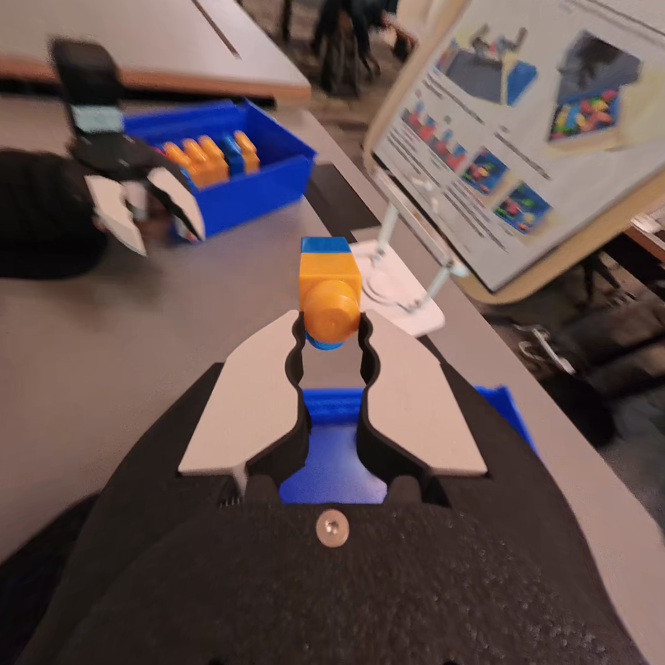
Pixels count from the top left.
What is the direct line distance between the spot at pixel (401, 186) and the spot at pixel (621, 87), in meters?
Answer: 0.216 meters
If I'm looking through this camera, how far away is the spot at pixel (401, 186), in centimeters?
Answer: 39.4 centimeters
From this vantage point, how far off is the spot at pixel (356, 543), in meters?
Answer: 0.048 meters
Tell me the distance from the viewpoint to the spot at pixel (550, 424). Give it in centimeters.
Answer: 45.5 centimeters
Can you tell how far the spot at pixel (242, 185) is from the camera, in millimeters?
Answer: 456 millimeters
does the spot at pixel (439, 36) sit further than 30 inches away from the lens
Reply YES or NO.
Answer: NO
